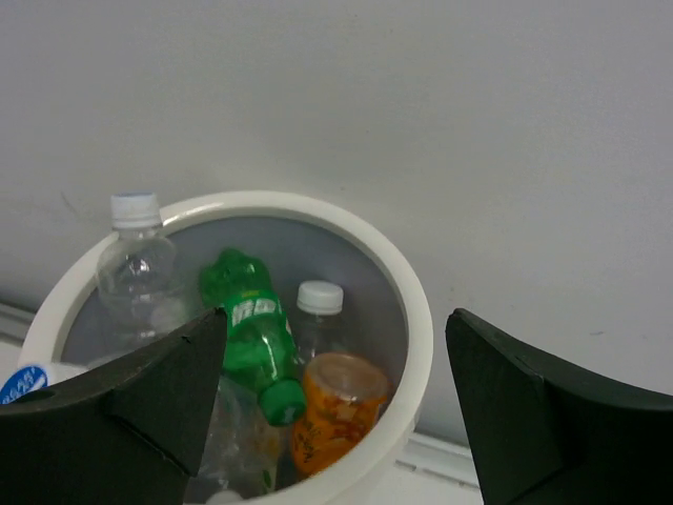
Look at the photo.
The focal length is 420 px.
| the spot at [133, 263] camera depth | 30.3 cm |
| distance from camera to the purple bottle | can't see any purple bottle |
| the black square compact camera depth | not in frame |
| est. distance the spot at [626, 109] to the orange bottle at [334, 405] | 26.6 cm |
